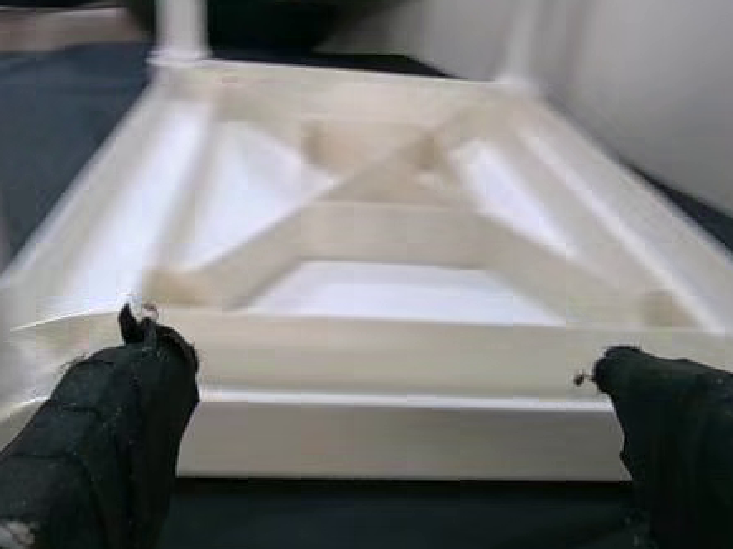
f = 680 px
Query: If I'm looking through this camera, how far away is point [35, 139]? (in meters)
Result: That's 0.483m.
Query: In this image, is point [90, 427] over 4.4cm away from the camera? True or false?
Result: true
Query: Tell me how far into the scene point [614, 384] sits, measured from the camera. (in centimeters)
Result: I'd say 10.6cm.
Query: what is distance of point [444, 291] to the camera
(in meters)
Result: It's 0.338m away.
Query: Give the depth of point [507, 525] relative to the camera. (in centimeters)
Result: Somewhere near 21.3cm.
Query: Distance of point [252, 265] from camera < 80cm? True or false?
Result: true
